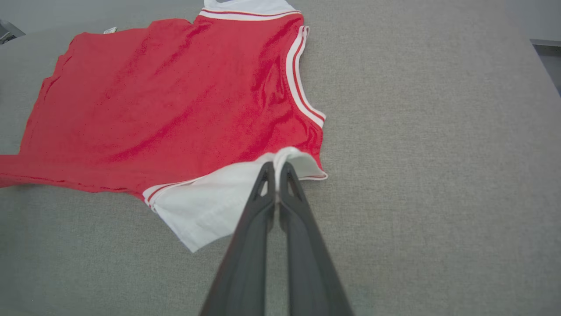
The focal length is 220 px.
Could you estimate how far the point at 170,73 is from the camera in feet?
0.97

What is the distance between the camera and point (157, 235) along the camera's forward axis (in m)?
0.23

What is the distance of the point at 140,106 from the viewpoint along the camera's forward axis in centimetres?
28.1

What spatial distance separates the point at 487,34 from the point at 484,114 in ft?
0.43

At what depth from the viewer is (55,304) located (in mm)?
226

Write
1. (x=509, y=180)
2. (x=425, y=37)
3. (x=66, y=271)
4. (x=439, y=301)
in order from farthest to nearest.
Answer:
(x=425, y=37)
(x=66, y=271)
(x=509, y=180)
(x=439, y=301)

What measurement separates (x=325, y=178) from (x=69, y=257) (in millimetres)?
310

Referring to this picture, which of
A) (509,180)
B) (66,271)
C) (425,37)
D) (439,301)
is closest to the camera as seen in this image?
(439,301)

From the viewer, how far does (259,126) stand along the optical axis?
0.805 feet

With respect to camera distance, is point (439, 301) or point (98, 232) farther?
point (98, 232)

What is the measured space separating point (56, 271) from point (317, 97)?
374 mm

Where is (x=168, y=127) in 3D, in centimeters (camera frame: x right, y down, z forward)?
(-13.7, -3.6, 26.4)

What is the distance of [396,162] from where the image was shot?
22.1 cm

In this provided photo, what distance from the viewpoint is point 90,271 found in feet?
0.76

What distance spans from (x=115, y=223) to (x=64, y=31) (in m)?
0.47

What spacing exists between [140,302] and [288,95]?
10.88 inches

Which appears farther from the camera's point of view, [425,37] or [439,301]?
[425,37]

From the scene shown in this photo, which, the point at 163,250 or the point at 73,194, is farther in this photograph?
the point at 73,194

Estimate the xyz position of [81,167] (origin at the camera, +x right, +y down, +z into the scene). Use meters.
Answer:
(-0.255, 0.016, 0.266)

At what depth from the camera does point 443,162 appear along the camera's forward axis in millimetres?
217

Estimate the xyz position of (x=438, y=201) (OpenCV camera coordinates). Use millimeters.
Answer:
(156, 45, 206)

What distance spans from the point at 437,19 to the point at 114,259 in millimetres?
511

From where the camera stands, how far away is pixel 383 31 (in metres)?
0.29
